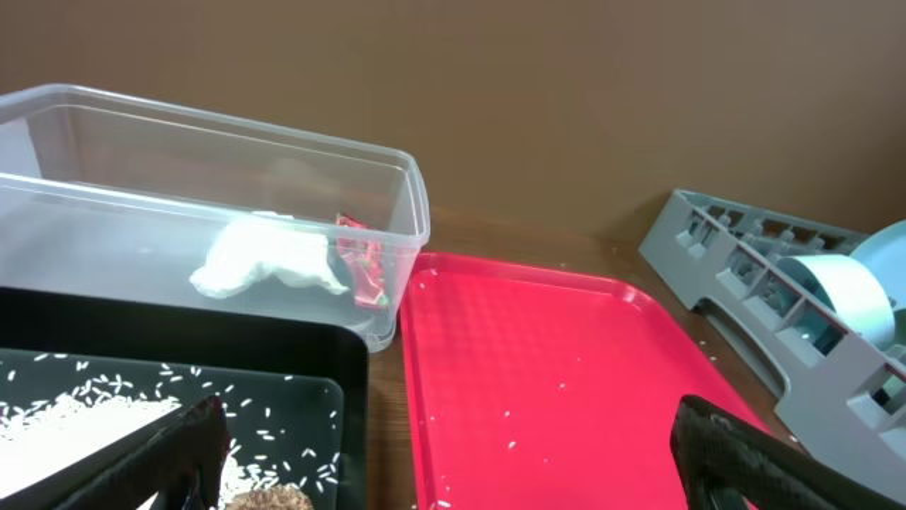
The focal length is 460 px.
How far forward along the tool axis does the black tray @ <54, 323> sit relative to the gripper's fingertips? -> Approximately 15.5 cm.
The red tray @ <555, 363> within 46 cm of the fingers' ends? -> Yes.
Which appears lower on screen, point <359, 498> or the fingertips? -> Point <359, 498>.
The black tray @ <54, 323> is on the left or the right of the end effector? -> Left.
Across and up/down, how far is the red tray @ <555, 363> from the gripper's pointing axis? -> Right: 8.8 cm and down: 18.7 cm.
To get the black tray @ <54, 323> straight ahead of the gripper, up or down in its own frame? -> Down.
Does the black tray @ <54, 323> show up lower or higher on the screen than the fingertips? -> Higher.
